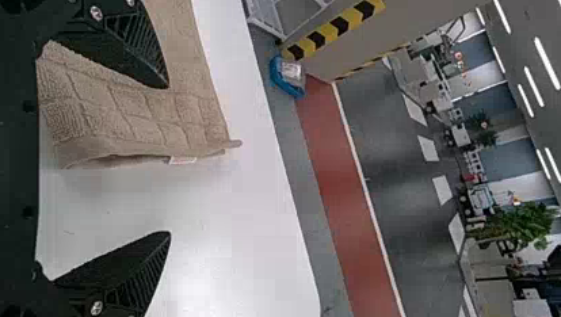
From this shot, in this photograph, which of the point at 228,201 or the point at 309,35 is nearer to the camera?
the point at 228,201

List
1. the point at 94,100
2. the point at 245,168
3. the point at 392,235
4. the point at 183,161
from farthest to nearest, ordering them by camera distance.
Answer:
the point at 392,235 > the point at 245,168 > the point at 183,161 > the point at 94,100

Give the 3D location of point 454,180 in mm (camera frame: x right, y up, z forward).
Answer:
(5049, -652, 8407)

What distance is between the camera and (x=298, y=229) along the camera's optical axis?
38.1 cm

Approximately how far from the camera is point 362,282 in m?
2.209

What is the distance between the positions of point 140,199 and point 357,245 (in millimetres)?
2323

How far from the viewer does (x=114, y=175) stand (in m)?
0.219

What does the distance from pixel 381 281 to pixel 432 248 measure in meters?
2.168

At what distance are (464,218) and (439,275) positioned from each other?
4252 mm

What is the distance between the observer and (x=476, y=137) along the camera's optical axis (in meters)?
12.328

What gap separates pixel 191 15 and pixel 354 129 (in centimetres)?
295.2

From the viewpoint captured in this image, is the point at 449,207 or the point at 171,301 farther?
the point at 449,207

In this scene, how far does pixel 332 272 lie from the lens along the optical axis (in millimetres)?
1905

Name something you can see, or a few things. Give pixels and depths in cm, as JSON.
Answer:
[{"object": "white tag", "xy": [182, 160], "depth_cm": 26.5}]

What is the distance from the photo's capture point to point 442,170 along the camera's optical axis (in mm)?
7249

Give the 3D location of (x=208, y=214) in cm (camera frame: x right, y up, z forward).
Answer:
(-6.8, -5.3, 27.7)

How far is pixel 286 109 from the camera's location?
2102mm

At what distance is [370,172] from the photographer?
10.229 feet
